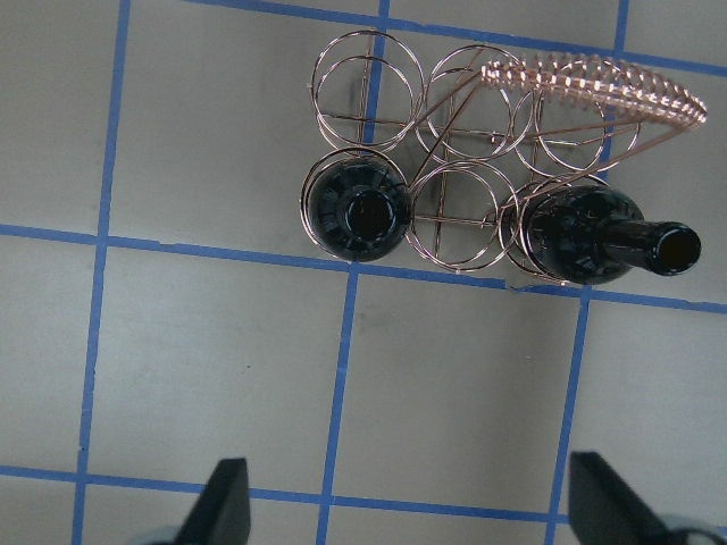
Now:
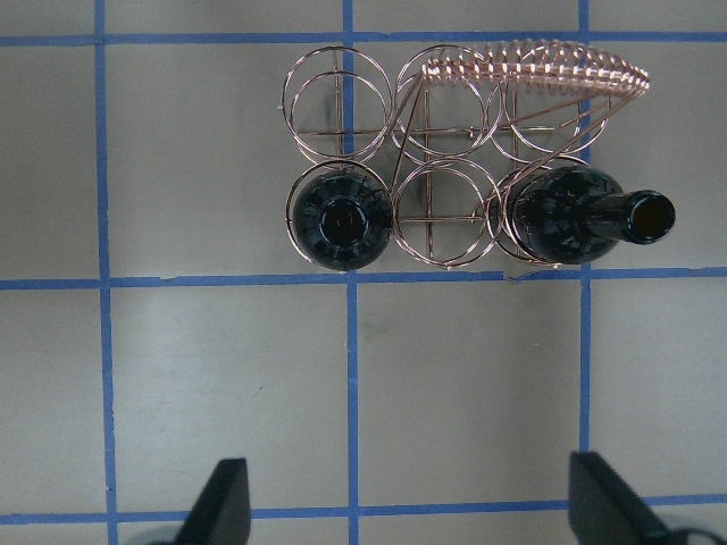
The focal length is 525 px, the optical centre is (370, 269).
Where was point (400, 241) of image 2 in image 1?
[411, 237]
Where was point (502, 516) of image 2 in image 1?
[472, 521]
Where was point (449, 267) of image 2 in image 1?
[457, 270]
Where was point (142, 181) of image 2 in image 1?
[153, 141]
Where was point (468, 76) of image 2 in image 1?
[526, 84]
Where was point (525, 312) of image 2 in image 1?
[521, 324]
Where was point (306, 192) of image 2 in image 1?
[326, 177]
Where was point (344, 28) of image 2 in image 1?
[380, 13]
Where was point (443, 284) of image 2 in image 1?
[444, 285]
